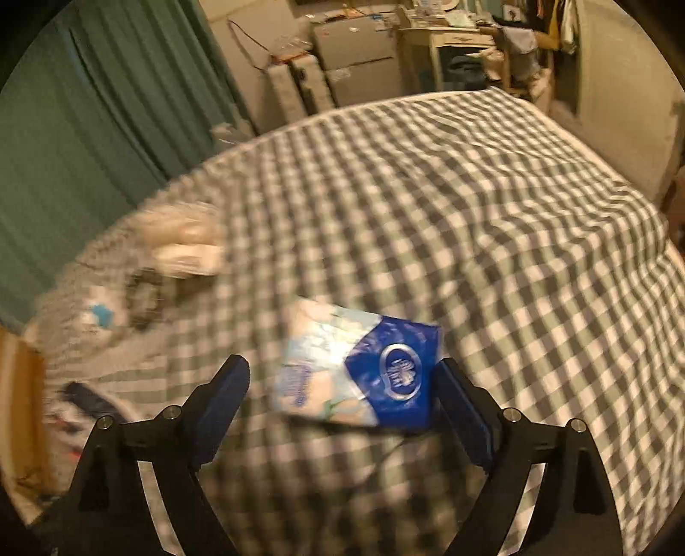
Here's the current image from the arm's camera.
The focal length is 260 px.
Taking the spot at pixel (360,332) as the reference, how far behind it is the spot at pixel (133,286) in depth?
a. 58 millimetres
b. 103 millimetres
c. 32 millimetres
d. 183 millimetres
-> b. 103 millimetres
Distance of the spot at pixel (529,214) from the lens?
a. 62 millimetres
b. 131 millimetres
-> b. 131 millimetres
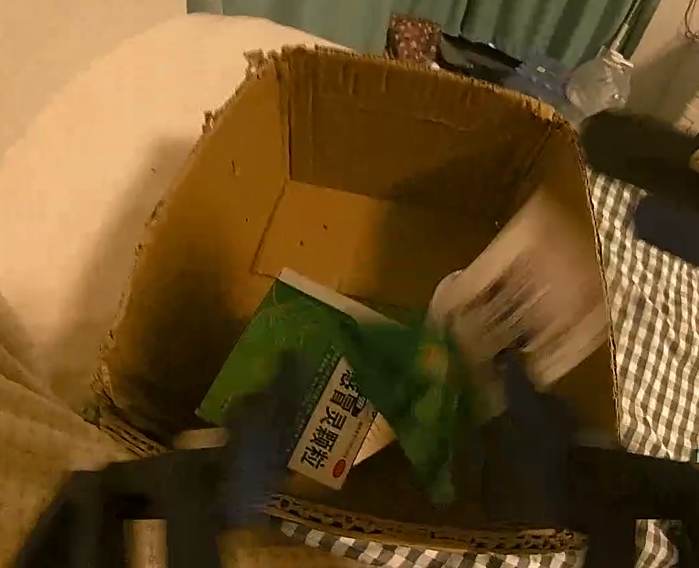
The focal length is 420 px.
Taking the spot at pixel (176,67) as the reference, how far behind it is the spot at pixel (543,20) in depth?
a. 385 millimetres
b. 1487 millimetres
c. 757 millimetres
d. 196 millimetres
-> c. 757 millimetres
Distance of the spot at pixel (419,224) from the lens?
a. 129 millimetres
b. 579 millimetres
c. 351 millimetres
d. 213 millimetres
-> c. 351 millimetres
